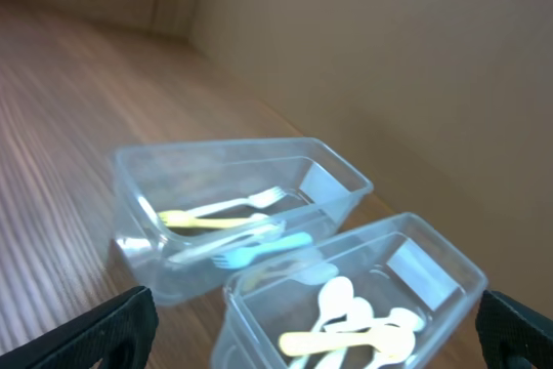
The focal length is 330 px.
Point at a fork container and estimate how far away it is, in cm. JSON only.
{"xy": [186, 175], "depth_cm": 39.0}
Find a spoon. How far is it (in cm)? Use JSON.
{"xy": [336, 292], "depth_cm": 38.7}
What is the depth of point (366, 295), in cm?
42.8
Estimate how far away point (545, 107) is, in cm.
49.8
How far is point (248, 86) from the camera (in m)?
0.864
